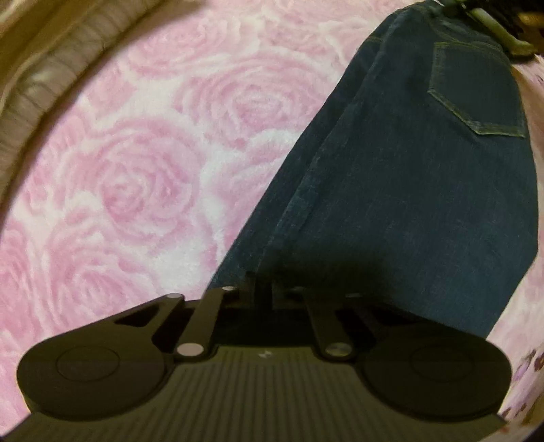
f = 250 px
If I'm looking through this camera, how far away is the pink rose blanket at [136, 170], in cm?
About 17.9cm.

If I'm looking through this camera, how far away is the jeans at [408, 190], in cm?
About 15.8cm.

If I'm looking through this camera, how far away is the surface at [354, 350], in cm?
About 6.0cm.

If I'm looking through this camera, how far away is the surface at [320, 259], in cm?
About 15.1cm.

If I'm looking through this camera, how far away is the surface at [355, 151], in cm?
About 16.2cm.

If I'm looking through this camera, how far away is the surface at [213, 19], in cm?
About 21.9cm.

